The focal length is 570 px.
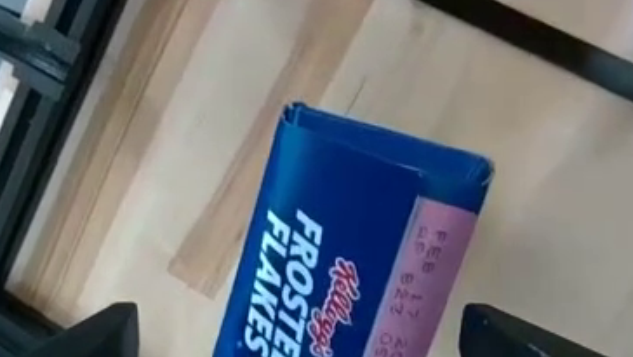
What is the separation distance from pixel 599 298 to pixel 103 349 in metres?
0.190

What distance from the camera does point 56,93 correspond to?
8.72 inches

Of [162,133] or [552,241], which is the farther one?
[162,133]

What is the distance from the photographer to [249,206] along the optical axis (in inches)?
9.21

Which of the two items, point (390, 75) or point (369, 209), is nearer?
point (369, 209)

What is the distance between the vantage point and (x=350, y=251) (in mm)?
99

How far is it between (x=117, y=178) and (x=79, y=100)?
3.8 cm

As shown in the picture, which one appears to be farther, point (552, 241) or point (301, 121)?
point (552, 241)

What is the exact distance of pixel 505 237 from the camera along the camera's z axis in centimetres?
21.9

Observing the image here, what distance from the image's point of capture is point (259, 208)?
0.105 m

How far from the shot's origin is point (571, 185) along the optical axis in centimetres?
21.6

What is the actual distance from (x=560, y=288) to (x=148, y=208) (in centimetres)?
16.8

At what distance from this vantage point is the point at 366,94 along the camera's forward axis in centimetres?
22.7

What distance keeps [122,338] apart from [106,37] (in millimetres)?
185

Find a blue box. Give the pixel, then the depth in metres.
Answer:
[348, 324], 0.099 metres

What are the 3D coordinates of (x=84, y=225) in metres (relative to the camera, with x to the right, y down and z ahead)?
(-0.106, 0.021, 0.246)

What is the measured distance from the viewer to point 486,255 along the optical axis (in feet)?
0.721

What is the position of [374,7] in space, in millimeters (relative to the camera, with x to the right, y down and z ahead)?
(21, -65, 226)
